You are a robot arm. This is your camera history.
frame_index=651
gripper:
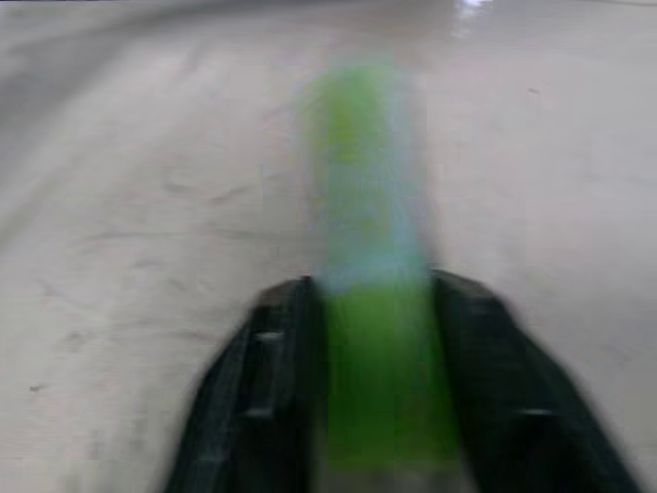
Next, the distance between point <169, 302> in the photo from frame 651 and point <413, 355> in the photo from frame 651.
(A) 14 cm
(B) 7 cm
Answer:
B
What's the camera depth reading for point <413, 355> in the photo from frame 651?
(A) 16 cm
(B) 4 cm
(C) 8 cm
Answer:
C
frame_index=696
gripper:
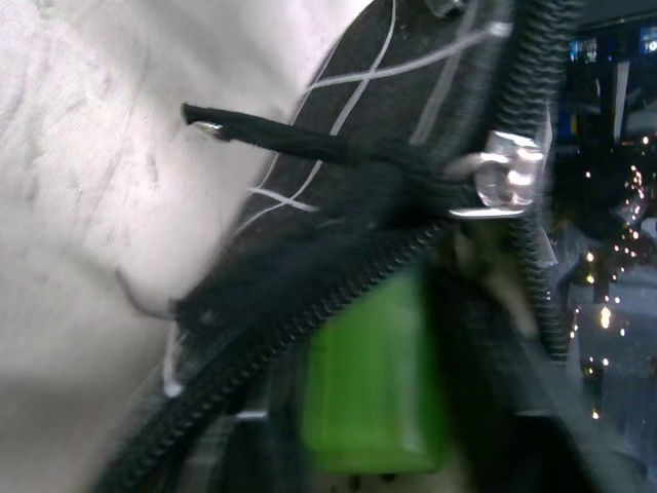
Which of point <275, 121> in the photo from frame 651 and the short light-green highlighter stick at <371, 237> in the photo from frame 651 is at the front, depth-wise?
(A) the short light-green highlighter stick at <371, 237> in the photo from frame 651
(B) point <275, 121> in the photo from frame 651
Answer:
A
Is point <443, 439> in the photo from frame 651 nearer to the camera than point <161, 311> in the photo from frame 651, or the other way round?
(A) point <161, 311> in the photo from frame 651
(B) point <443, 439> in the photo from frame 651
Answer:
B
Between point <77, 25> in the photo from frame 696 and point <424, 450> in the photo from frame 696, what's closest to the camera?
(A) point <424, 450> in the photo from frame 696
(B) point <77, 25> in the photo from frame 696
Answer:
A
